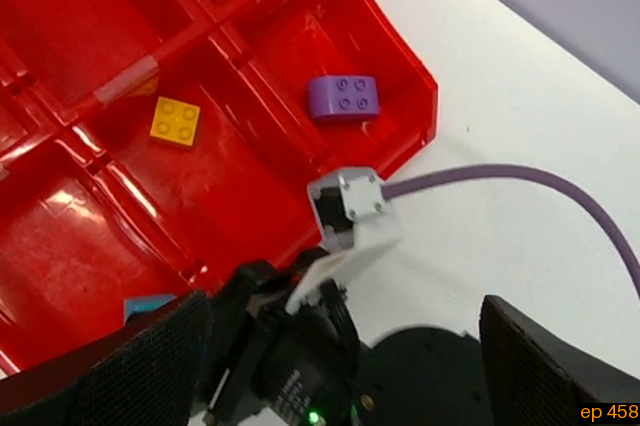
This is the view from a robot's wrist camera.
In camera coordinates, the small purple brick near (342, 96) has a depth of 47.4 cm.
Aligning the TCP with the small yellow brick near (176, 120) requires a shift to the left.
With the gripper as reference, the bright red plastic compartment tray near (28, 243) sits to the left.
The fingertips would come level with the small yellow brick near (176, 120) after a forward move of 26.1 cm.
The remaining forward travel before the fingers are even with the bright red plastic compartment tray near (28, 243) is 17.0 cm.
